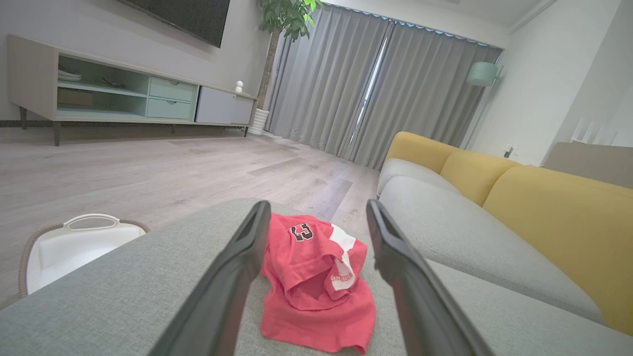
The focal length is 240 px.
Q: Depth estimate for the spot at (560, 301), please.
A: approximately 0.6 metres
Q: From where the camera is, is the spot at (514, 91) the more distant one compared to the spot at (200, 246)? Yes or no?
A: yes
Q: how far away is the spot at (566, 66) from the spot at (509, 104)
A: approximately 0.7 metres
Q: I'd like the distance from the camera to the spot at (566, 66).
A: approximately 1.6 metres
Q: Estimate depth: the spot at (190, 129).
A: approximately 2.5 metres
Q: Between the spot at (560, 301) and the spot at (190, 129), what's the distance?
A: approximately 2.9 metres
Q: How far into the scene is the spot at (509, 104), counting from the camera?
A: approximately 2.4 metres
